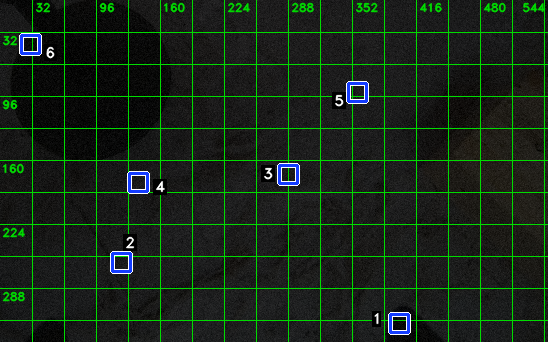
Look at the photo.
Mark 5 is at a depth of 28 cm.
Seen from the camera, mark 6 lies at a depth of 24 cm.
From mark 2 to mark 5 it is 19 cm.
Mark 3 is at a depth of 26 cm.
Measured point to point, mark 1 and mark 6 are 27 cm apart.
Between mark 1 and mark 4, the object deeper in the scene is mark 4.
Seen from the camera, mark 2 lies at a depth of 24 cm.
